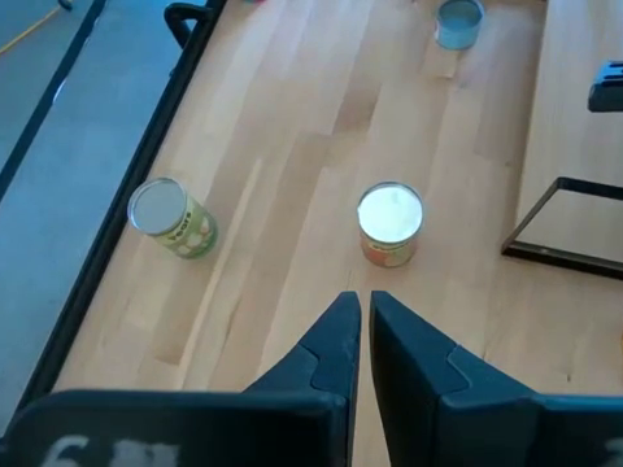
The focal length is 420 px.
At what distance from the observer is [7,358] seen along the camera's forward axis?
1441 mm

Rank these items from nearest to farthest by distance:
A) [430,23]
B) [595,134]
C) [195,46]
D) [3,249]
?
[595,134], [430,23], [195,46], [3,249]

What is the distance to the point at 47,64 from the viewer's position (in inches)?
73.93

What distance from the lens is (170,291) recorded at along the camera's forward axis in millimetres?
533

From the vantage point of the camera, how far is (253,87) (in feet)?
2.037

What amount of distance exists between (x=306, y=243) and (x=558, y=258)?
28.8 centimetres

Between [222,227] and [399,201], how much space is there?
0.242m

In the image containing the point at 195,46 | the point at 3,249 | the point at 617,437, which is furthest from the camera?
the point at 3,249

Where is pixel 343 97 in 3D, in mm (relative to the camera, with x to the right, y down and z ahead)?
(45, -190, 591)

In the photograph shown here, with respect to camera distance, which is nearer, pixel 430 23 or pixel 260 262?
pixel 260 262

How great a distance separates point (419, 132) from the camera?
55.4 cm

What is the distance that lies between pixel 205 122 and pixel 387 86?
0.265 m

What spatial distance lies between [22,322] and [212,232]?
1.331 metres

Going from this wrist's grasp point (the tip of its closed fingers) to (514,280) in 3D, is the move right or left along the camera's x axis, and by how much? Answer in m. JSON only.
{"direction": "right", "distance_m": 0.219}

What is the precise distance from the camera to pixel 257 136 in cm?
59.1

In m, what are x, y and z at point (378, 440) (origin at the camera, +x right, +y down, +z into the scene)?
(0.071, 0.219, 0.439)

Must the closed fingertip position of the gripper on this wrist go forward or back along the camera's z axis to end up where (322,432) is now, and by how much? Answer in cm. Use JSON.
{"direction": "back", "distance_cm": 7.4}

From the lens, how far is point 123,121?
5.547 feet

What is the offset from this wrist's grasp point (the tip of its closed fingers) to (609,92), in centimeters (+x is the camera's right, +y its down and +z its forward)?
(22.1, -13.1, 21.3)

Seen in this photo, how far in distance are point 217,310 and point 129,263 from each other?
0.464 ft

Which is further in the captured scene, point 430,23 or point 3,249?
point 3,249

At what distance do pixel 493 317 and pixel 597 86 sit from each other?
0.252 m

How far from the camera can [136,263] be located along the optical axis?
55.3cm

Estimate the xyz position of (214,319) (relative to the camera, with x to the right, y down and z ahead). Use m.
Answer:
(-0.117, 0.105, 0.511)

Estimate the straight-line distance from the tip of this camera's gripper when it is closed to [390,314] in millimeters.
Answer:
21

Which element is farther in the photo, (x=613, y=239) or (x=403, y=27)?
(x=403, y=27)

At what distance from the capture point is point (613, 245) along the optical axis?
42.6cm
